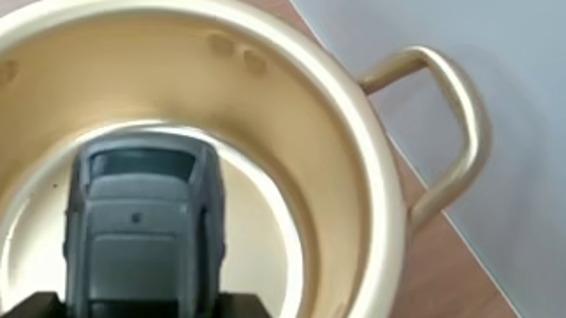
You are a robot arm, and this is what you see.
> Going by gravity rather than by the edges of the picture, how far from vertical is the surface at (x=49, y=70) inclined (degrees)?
6
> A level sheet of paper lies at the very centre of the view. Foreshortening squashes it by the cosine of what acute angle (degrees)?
29
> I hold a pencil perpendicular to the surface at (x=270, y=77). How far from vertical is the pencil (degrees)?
85
